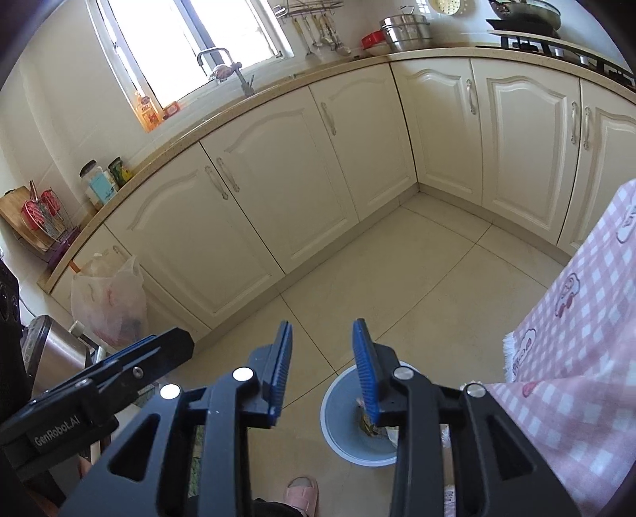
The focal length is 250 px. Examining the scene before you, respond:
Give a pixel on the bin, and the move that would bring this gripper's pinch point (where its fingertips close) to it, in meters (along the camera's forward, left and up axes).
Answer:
(338, 409), offset (0.390, -0.042, -0.308)

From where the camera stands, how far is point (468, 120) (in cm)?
68.8

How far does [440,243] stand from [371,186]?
0.404m

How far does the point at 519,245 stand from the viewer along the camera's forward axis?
0.793 metres

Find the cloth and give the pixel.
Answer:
(576, 337)

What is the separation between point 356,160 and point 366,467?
1.117 meters

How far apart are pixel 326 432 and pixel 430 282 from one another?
673 mm

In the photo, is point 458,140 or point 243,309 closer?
point 458,140

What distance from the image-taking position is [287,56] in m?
1.041

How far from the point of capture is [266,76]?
3.419 ft

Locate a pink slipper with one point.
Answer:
[301,492]

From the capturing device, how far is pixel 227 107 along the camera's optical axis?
1.012 m

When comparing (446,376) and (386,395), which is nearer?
(386,395)

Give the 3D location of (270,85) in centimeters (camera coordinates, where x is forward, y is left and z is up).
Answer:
(105.3, 27.6, 98.9)

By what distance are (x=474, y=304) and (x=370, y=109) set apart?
86.8 cm

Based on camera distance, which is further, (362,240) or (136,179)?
(362,240)

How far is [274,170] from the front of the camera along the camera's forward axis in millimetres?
811

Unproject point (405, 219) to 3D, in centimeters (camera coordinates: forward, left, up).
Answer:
(115.4, -42.3, 23.3)

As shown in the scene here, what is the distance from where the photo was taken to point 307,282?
3.636 feet

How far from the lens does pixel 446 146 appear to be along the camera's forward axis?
884 millimetres
